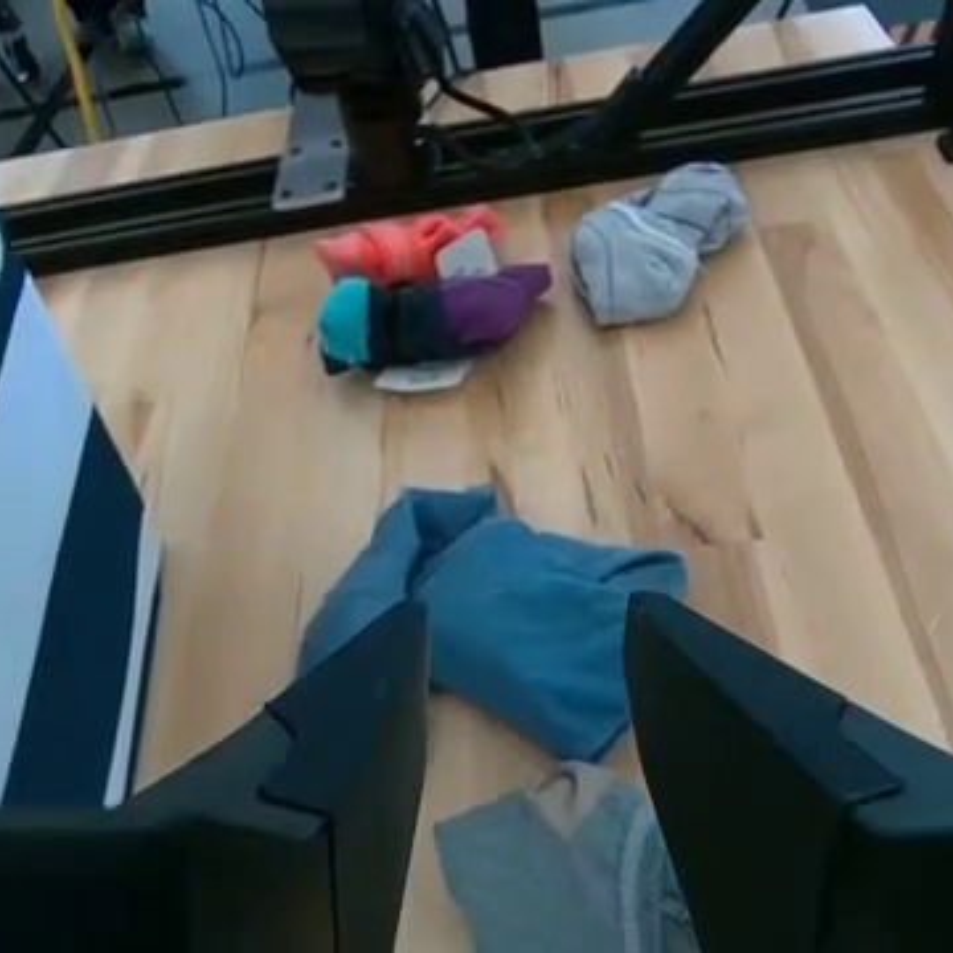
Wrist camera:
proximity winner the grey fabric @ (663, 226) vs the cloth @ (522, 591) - The cloth.
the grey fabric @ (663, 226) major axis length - 0.116 m.
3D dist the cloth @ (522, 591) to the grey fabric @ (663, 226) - 0.272 m.
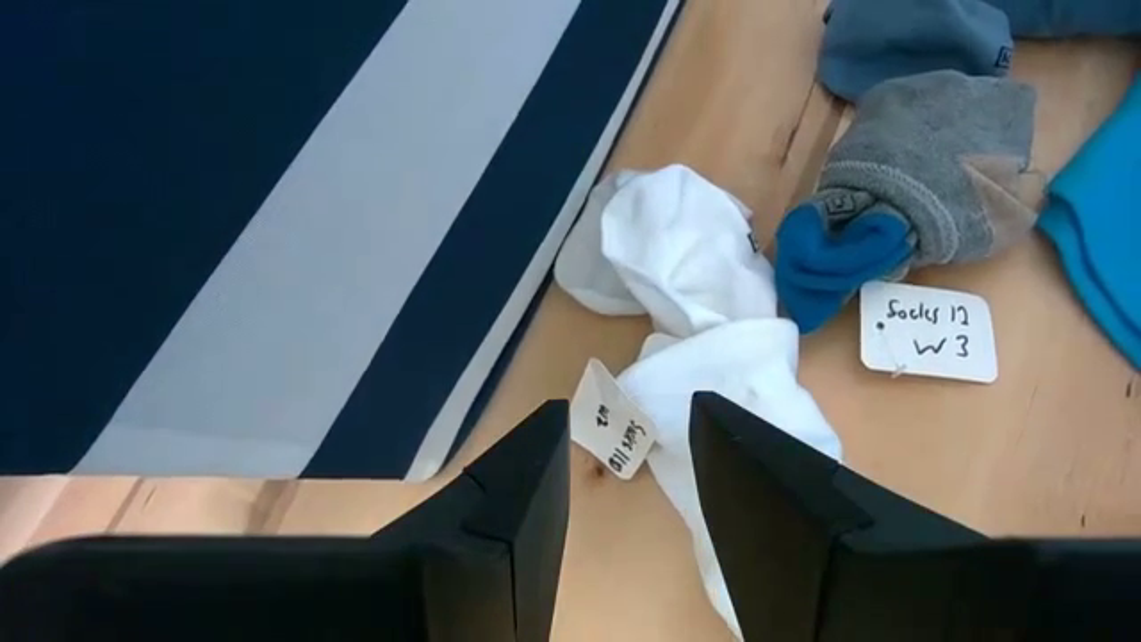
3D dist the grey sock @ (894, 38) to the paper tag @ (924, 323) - 0.130 m.
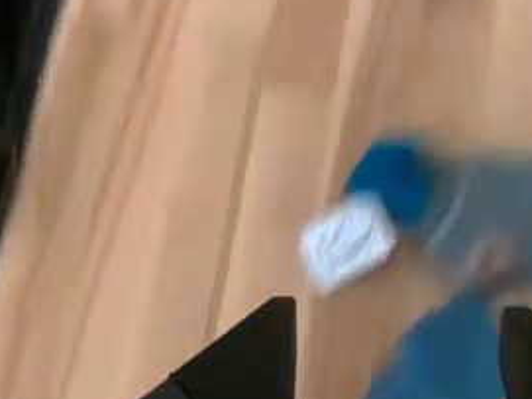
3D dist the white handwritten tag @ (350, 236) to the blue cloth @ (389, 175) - 0.038 m.
